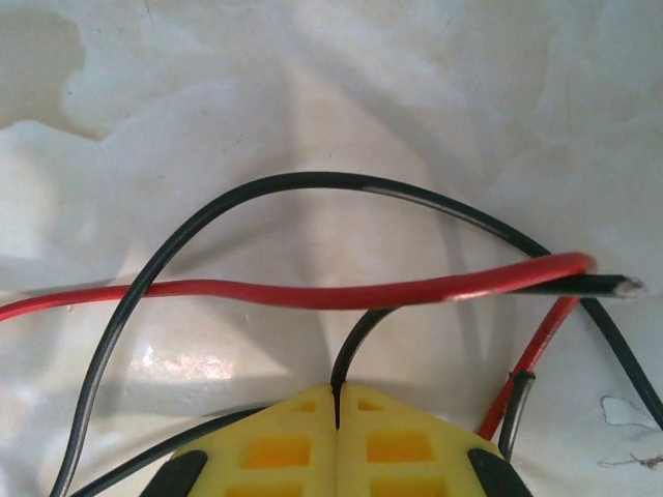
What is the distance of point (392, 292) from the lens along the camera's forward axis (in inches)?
2.81

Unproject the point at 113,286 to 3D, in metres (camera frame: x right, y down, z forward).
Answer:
(-0.051, 0.008, 0.095)

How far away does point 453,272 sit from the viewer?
92 mm

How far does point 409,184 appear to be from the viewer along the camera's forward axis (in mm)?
88

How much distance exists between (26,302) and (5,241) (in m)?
0.015

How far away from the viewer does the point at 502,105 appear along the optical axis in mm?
85

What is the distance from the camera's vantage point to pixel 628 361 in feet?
0.305

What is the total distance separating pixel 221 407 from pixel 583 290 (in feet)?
0.274

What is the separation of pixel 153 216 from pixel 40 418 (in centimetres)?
6.2

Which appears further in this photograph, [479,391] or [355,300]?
[479,391]

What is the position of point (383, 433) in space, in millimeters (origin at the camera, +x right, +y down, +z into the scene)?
(9, 31, 71)

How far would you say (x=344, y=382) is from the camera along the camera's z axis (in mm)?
90

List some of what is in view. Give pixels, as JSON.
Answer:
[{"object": "black cable", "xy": [348, 346]}, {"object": "red cable", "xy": [310, 295]}]

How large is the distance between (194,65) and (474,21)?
2.32 inches

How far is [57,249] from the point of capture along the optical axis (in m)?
0.095

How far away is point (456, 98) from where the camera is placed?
0.085 metres
